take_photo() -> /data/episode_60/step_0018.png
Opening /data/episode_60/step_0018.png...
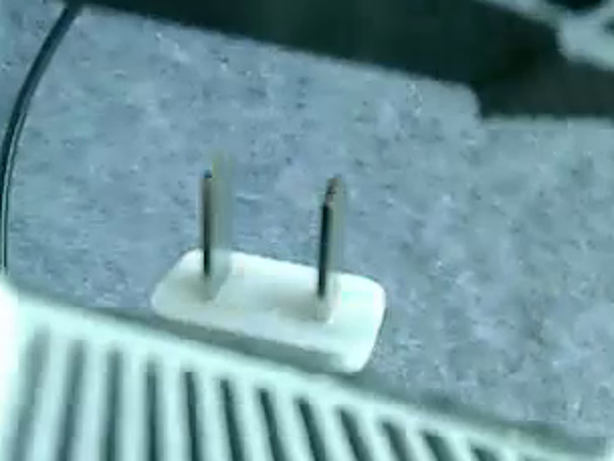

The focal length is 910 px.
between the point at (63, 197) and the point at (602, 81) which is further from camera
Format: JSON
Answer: {"estimate": "point at (63, 197)"}
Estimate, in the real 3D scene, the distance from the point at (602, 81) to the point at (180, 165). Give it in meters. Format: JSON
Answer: {"estimate_m": 0.174}
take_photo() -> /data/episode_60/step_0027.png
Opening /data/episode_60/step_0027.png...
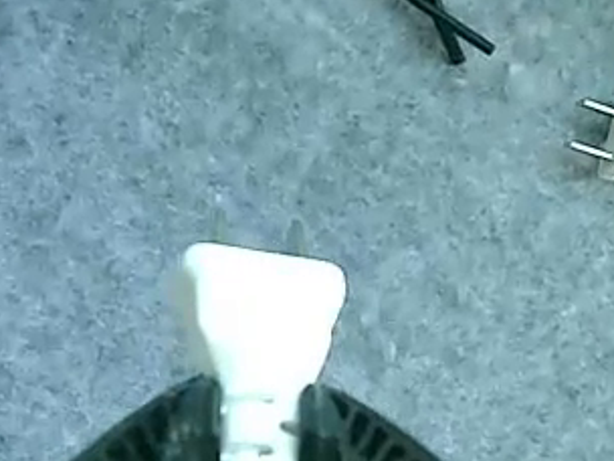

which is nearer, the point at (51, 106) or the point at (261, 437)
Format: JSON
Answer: {"estimate": "point at (261, 437)"}
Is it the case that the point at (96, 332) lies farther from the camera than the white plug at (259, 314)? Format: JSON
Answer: {"estimate": true}
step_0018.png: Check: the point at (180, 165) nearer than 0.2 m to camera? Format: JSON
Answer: {"estimate": false}
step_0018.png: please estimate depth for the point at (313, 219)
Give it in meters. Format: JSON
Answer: {"estimate_m": 0.246}
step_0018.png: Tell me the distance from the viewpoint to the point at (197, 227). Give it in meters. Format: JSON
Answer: {"estimate_m": 0.241}
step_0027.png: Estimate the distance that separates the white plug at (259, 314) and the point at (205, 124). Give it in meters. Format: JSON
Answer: {"estimate_m": 0.134}
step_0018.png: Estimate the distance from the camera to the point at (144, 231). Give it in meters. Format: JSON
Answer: {"estimate_m": 0.238}
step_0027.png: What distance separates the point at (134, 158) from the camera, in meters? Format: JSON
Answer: {"estimate_m": 0.257}
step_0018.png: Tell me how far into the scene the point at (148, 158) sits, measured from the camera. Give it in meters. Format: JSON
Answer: {"estimate_m": 0.239}
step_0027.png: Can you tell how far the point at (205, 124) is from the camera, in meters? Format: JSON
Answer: {"estimate_m": 0.258}
